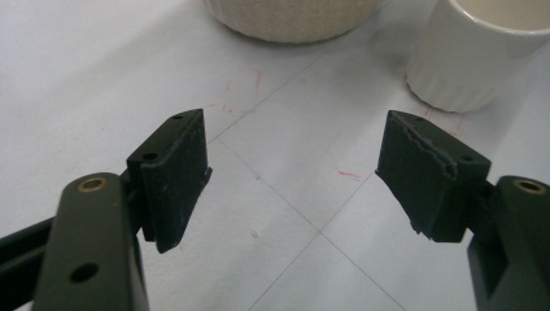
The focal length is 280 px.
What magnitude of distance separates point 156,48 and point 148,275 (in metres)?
0.184

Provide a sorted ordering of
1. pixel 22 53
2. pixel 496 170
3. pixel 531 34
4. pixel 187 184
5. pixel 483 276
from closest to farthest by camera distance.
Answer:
pixel 483 276 < pixel 187 184 < pixel 531 34 < pixel 496 170 < pixel 22 53

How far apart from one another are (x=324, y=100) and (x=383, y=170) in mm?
106

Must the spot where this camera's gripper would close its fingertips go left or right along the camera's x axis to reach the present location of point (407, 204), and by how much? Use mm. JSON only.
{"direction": "right", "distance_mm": 41}

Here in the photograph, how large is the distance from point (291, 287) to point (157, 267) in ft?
0.238

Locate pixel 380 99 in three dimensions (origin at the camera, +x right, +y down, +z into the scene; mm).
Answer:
(79, -42, 209)

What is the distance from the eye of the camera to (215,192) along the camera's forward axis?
0.569 ft

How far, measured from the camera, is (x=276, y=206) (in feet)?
0.554

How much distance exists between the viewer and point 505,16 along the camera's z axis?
0.151 meters

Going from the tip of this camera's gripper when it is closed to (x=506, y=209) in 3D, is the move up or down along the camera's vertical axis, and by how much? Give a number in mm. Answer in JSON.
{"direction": "down", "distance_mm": 17}

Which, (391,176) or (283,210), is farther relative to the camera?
(283,210)

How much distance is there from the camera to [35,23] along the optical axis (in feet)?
0.847

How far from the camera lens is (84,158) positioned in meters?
0.186

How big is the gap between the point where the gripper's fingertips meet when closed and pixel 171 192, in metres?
0.046

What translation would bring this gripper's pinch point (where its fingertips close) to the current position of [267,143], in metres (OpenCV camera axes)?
(-0.010, -0.004, 0.083)

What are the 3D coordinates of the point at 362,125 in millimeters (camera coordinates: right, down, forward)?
(61, -22, 198)

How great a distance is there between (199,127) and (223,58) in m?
0.142

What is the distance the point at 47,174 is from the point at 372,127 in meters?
0.219

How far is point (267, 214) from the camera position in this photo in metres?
0.166

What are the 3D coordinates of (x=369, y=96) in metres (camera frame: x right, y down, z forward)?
(0.070, -0.044, 0.211)

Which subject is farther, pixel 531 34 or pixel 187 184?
pixel 531 34

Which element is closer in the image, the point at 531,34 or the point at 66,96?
the point at 531,34

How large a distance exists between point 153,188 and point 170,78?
167 mm

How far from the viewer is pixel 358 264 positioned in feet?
0.498

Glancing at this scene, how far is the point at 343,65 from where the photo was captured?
0.742 feet

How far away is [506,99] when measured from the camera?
206 mm

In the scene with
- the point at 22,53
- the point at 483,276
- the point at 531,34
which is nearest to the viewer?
the point at 483,276
